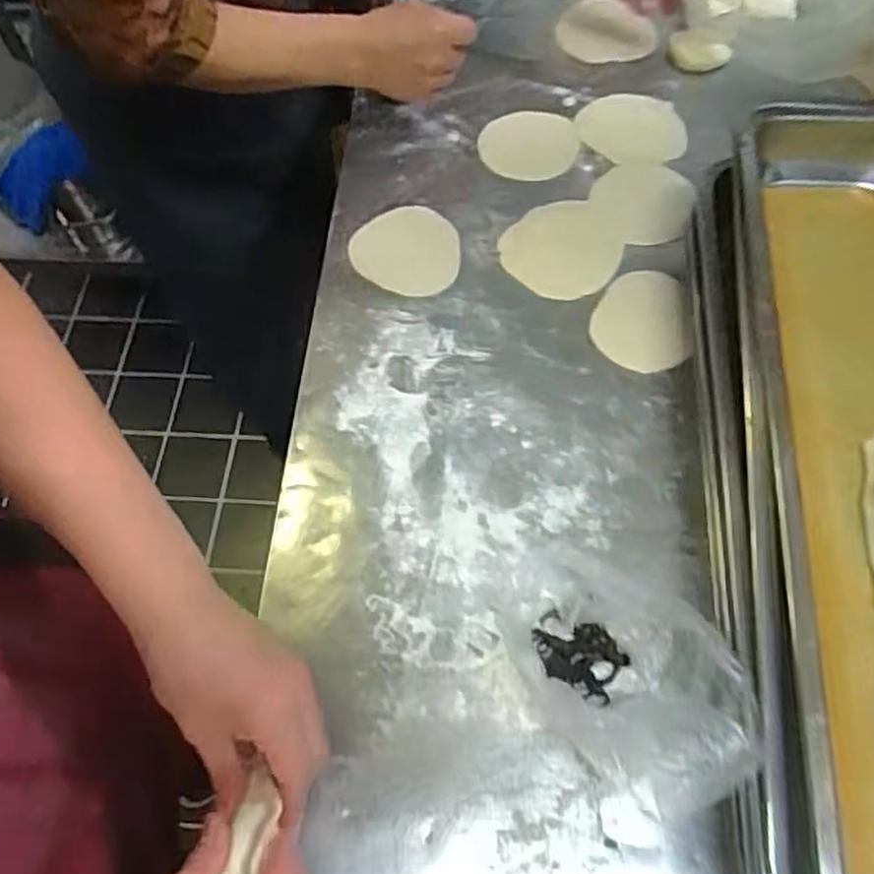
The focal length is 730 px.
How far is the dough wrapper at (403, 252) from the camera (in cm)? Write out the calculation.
Edge pixels: (346, 252), (461, 252)
Real size ≈ 11.1 cm
Size in pixels = 461 - 346 = 115 px
Distance = focal length * real size / size in pixels = 730 * 11.1 / 115 = 70.5 cm
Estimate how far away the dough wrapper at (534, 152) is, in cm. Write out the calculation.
Edge pixels: (476, 147), (580, 147)
Real size ≈ 10.9 cm
Size in pixels = 580 - 476 = 104 px
Distance = focal length * real size / size in pixels = 730 * 10.9 / 104 = 76.5 cm
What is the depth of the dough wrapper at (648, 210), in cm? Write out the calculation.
Edge pixels: (587, 203), (693, 202)
Real size ≈ 10.6 cm
Size in pixels = sqrt((693 - 587)^2 + (203 - 202)^2) = 106 px
Distance = focal length * real size / size in pixels = 730 * 10.6 / 106 = 73.0 cm
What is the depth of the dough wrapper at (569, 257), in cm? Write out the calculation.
Edge pixels: (498, 251), (624, 251)
Real size ≈ 12.2 cm
Size in pixels = 624 - 498 = 126 px
Distance = focal length * real size / size in pixels = 730 * 12.2 / 126 = 70.7 cm
